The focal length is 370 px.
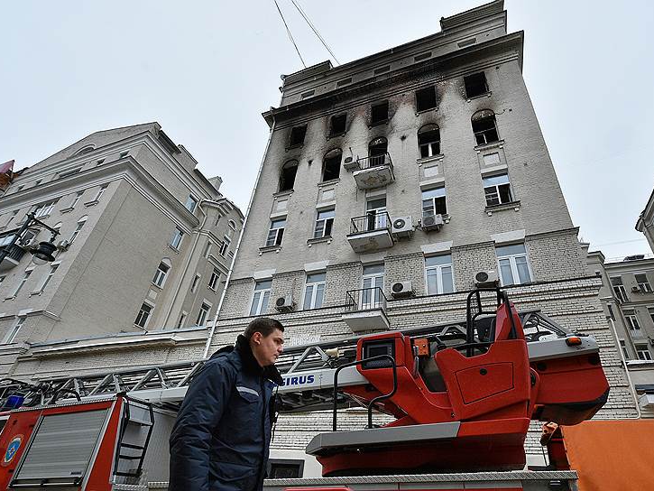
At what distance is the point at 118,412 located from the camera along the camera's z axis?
19.3 ft

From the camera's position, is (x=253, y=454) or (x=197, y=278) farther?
(x=197, y=278)

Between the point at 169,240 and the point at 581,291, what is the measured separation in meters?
26.3

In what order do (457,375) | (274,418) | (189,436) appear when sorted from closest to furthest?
1. (189,436)
2. (274,418)
3. (457,375)

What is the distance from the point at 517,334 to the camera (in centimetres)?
409

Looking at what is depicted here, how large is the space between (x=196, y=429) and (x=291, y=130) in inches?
819

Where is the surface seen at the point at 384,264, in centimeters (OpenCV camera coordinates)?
(221, 68, 1370)

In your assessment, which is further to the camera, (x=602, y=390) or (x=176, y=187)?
(x=176, y=187)

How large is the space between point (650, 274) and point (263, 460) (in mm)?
39850

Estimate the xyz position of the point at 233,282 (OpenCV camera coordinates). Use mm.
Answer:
(-3989, 1564, 16249)

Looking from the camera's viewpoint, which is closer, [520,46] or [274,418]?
[274,418]

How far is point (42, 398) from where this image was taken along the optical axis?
9.48 meters

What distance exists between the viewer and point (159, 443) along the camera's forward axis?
6376mm

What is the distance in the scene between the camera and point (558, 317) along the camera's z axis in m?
9.95

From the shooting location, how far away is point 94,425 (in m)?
6.04

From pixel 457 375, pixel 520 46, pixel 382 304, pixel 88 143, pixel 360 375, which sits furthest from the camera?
pixel 88 143

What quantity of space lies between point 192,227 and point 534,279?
86.8 ft

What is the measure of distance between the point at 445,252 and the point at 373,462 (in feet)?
31.1

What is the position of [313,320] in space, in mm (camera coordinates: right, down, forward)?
(-439, 2703, 13332)

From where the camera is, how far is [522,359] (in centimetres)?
394

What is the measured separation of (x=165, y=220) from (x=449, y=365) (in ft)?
90.8

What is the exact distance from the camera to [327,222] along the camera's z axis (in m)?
16.4

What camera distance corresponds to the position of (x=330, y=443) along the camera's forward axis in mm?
4311
